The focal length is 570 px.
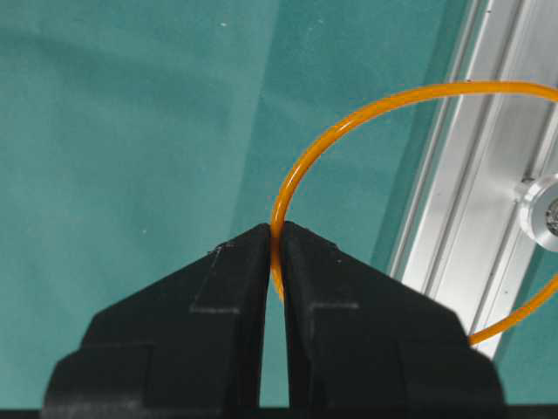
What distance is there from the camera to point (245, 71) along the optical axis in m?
0.282

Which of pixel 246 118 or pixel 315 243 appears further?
pixel 246 118

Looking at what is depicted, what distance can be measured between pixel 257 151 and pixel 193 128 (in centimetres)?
3.5

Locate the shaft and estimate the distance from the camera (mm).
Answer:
[542, 214], 235 mm

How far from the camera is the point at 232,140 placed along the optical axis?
0.293 meters

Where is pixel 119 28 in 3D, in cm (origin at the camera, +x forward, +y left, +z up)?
(27.5, 7.6, 9.2)

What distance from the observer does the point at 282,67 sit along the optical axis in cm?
28.2

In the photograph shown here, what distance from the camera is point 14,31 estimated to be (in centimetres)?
27.4

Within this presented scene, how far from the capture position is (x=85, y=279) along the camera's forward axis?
0.315 meters

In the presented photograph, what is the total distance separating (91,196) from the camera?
11.81 inches

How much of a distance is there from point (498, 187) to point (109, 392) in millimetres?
245

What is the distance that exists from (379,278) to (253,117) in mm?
201

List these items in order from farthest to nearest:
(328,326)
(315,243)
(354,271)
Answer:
(315,243), (354,271), (328,326)

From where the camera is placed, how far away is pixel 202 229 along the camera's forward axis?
307mm

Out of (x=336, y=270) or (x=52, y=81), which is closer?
(x=336, y=270)

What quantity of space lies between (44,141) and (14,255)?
0.067 metres

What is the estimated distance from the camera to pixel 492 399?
6.7 cm

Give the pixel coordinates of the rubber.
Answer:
(349,122)

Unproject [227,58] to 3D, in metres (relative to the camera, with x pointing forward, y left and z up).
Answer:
(0.280, 0.023, 0.079)
